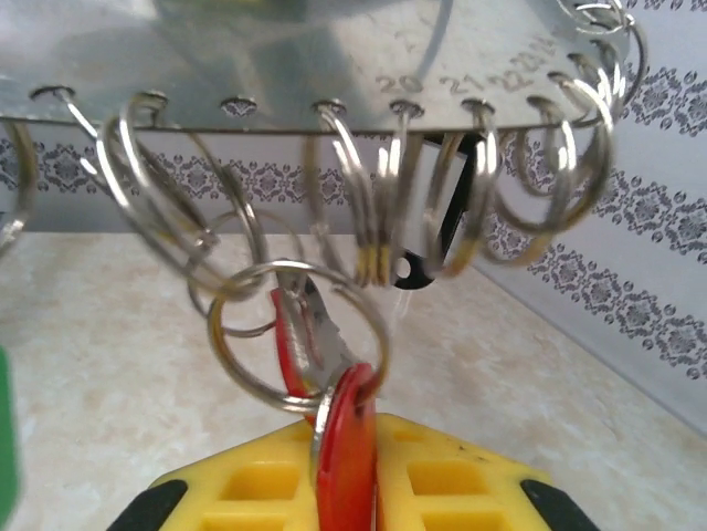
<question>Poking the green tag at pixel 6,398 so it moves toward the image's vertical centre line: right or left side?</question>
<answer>left</answer>
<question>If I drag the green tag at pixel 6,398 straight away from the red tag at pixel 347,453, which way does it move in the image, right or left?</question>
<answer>left</answer>
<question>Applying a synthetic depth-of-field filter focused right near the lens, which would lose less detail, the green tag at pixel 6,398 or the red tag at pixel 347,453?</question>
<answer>the red tag</answer>
